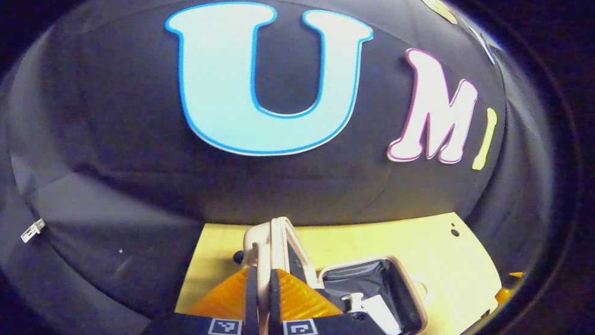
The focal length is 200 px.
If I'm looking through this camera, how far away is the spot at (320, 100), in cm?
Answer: 30.2 centimeters
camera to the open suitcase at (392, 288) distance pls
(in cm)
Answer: 38.9 centimeters
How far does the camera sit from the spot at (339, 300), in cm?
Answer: 34.8 centimeters
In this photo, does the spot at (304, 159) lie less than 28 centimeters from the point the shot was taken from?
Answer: No
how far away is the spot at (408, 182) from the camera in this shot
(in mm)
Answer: 487 millimeters
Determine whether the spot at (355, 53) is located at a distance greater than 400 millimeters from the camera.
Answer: No
